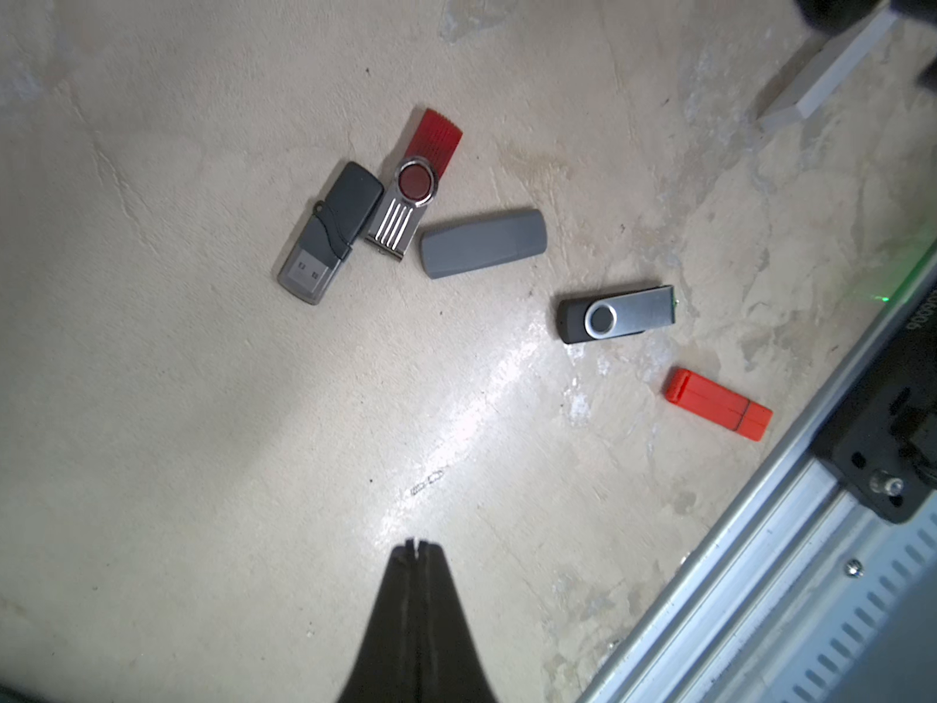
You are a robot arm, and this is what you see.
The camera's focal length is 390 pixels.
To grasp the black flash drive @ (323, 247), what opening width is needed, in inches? 0.7 inches
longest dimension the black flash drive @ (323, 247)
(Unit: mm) 53 millimetres
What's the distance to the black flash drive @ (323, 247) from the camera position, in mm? 152 millimetres
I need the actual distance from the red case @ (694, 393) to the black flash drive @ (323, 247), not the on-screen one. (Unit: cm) 18.3 centimetres
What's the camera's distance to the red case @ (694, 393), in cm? 18.9 centimetres
